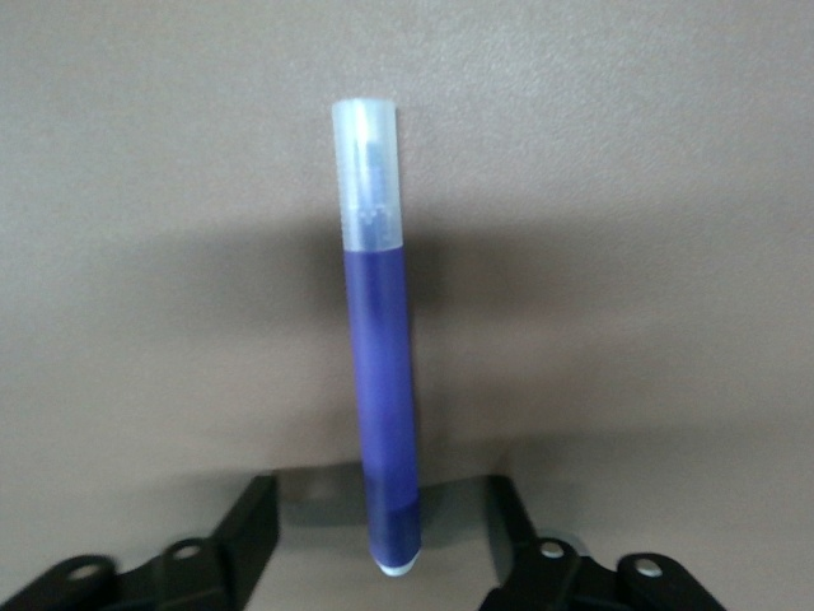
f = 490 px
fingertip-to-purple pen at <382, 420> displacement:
right 3 millimetres, then up 35 millimetres, then back 27 millimetres
